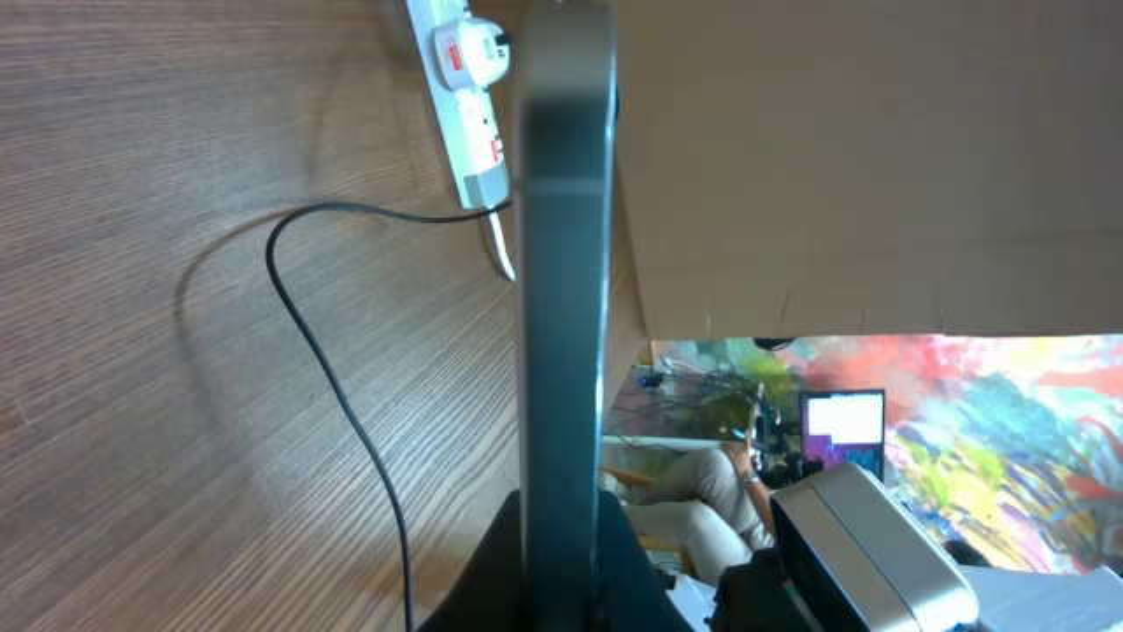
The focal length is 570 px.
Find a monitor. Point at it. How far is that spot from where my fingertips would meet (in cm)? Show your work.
Where the fingertips would meet: pixel (556, 518), depth ≈ 9.5 cm
Monitor: pixel (844, 413), depth ≈ 227.3 cm
Forward = object depth - fingertip depth = 227.3 - 9.5 = 217.8 cm
Right of the fingertips ≈ 113.4 cm
Down from the fingertips ≈ 35.1 cm
Distance = sqrt(forward^2 + right^2 + down^2) = sqrt(217.8^2 + 113.4^2 + 35.1^2) = 248.0 cm
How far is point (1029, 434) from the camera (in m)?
2.246
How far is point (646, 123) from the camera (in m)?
0.814
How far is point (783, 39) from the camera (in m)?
0.707
